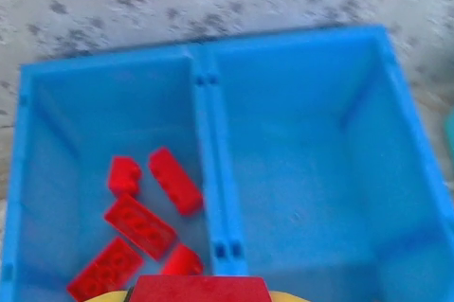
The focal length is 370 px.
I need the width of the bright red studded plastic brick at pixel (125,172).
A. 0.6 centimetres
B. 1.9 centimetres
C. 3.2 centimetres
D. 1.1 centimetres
C.
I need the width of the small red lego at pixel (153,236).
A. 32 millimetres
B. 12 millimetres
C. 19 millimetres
A.
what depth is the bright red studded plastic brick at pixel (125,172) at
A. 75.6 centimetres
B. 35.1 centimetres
B.
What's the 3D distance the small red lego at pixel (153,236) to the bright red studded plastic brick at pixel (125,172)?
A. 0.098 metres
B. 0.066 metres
B.
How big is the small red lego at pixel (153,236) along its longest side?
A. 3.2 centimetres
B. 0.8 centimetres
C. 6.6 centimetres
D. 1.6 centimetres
C.
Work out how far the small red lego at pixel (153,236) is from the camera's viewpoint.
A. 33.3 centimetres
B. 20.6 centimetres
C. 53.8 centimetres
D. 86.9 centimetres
A.
